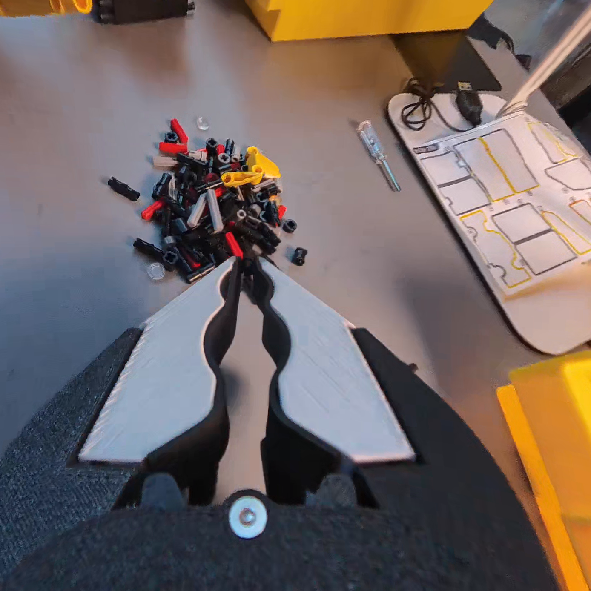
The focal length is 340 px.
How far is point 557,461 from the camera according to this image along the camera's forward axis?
17.0cm

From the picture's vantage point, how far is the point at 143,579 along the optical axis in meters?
0.043

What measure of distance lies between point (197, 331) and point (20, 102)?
0.592ft

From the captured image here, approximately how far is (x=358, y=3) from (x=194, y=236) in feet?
0.816

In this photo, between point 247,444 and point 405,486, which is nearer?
point 405,486

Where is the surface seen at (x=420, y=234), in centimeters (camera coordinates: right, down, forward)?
(8.1, -4.2, 24.6)

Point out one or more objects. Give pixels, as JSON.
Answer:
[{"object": "small black pin", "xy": [245, 270]}]

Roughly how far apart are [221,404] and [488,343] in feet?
0.679

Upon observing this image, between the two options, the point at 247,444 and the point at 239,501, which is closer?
the point at 239,501

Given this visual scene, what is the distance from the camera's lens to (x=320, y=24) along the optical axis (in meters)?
0.274

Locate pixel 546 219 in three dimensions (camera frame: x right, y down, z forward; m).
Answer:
(0.181, -0.057, 0.281)

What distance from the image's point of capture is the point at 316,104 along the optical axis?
0.257 metres

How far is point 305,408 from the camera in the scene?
0.073 metres

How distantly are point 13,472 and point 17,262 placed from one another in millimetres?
119

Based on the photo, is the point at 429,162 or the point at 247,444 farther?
the point at 429,162

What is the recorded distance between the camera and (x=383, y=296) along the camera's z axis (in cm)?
21.2

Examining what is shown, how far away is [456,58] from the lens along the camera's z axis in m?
0.366

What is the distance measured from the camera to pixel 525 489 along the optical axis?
19.9 centimetres
